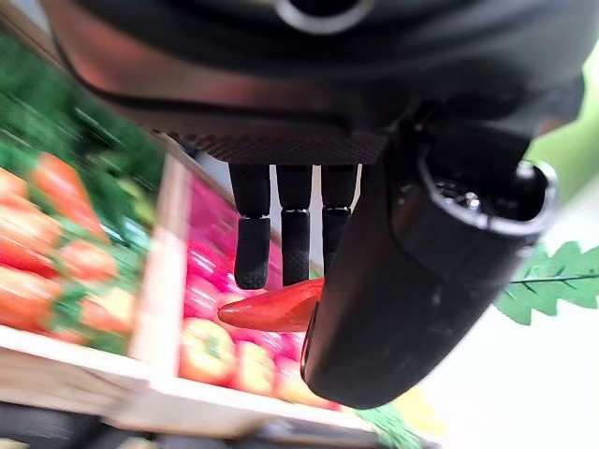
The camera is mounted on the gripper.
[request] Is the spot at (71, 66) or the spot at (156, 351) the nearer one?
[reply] spot at (71, 66)
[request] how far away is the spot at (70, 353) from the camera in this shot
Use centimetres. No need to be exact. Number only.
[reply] 20
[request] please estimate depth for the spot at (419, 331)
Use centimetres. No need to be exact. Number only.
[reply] 7
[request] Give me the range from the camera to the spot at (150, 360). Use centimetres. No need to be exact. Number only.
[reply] 24
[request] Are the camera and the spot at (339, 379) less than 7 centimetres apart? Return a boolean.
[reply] False
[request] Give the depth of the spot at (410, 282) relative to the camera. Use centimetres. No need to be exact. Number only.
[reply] 6
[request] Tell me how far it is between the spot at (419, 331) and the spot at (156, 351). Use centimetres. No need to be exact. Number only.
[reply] 25
